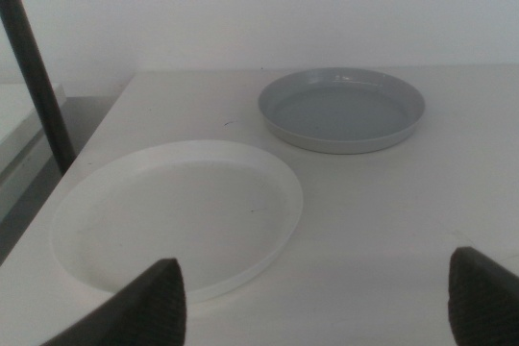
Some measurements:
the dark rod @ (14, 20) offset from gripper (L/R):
Left by 252 millimeters.
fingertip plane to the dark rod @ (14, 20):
293 millimeters.
